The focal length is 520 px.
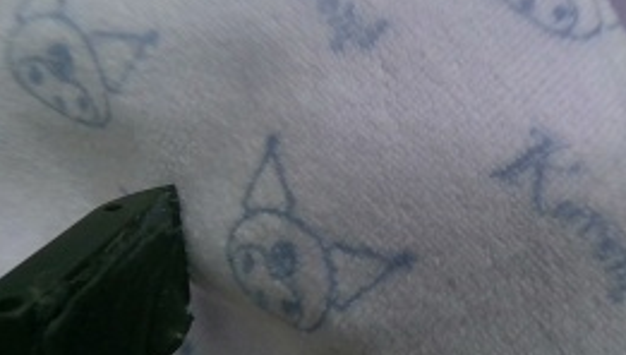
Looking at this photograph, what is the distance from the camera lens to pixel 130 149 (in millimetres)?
85

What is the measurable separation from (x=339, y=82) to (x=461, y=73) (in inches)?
0.70

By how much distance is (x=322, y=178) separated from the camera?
0.077 m

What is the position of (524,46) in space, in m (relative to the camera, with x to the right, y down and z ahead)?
(0.029, -0.018, 0.070)

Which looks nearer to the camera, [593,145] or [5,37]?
[593,145]

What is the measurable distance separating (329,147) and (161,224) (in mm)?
27

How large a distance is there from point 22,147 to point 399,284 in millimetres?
68

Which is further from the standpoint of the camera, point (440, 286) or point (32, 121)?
point (32, 121)

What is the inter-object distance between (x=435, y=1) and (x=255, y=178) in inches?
1.44

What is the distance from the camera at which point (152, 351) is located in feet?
0.261

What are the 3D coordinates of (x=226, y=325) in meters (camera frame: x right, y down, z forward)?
(-0.015, 0.026, 0.092)

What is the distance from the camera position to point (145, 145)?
8.3cm

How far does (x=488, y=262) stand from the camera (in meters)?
0.068

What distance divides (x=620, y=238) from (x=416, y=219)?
0.090 ft

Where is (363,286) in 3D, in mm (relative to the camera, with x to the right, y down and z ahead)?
(7, 14, 66)

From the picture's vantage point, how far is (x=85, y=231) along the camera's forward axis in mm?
74

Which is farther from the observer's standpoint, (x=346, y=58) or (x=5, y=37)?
(x=5, y=37)

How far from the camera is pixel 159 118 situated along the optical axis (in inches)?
3.18

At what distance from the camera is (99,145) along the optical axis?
3.45 inches

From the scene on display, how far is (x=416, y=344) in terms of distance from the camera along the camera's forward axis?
6.4 centimetres
